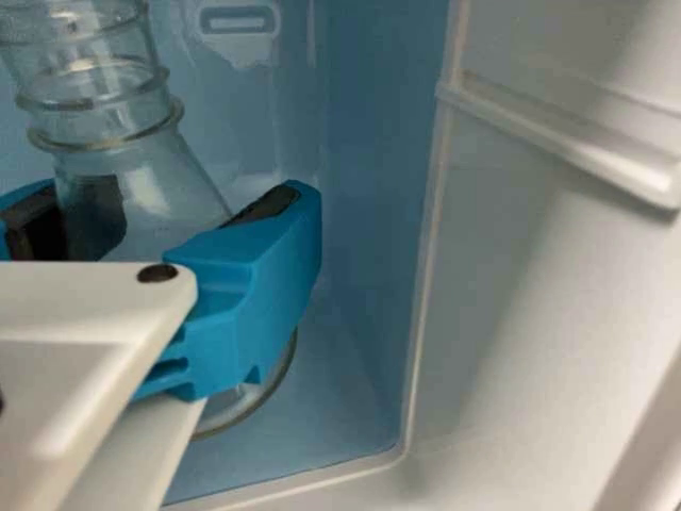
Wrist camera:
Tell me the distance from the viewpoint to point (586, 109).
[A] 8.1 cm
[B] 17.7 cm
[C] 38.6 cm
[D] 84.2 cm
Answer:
A
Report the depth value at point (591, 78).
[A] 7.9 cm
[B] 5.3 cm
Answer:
A
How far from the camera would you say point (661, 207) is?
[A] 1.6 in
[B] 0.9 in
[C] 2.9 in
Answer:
C
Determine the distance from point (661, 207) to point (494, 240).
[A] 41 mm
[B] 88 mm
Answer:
A
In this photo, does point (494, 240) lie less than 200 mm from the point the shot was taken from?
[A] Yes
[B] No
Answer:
A
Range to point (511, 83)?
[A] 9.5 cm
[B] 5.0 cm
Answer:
A
